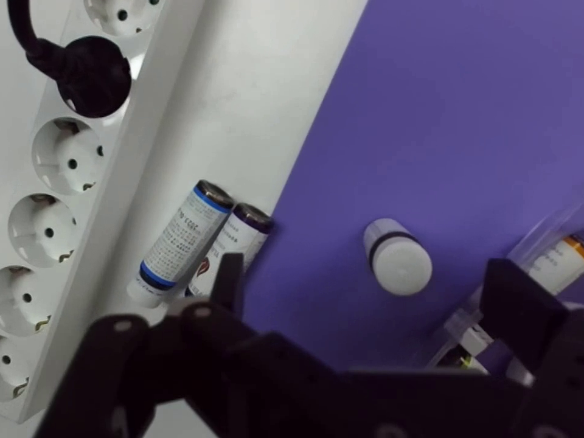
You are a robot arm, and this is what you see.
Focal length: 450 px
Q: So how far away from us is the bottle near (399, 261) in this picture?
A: 17.4 centimeters
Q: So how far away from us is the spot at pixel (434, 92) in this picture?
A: 24.1 centimeters
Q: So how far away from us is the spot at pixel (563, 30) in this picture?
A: 23.1 centimeters
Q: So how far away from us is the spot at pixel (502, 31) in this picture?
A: 23.4 centimeters
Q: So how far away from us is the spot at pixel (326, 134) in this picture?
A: 24.9 centimeters
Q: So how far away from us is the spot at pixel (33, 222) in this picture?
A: 24.8 centimeters
